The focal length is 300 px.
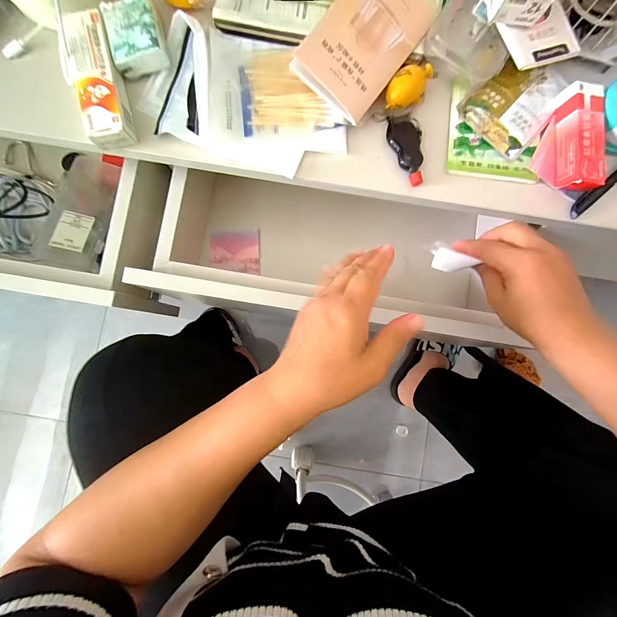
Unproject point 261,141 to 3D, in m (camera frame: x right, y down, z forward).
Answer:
(-0.053, -0.186, 0.345)

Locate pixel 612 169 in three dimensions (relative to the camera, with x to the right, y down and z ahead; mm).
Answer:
(351, -159, 347)

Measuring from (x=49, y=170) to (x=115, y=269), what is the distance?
10.85 inches

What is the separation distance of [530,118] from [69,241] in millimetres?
591

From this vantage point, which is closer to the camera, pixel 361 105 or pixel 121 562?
pixel 121 562

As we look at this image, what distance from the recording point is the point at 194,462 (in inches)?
8.18

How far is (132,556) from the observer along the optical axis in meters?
0.196

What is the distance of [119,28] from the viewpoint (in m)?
0.329

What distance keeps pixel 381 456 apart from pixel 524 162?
2.169ft

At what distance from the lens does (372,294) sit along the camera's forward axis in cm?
22.2

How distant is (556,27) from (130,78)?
46.7 cm

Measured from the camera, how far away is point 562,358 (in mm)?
247

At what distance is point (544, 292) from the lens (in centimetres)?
24.6

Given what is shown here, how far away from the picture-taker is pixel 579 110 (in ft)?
1.059

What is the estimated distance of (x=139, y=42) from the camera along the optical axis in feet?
1.071

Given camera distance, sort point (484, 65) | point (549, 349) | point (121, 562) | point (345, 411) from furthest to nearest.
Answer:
point (345, 411)
point (484, 65)
point (549, 349)
point (121, 562)

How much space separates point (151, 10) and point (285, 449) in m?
0.752

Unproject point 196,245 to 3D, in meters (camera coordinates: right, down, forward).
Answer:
(-0.169, -0.092, 0.461)

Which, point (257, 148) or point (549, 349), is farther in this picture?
point (257, 148)

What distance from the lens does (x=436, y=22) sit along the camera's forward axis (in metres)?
0.336

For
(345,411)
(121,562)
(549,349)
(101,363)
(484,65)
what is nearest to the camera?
(121,562)

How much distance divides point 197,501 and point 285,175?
0.313 m

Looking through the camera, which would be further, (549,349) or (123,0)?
(123,0)
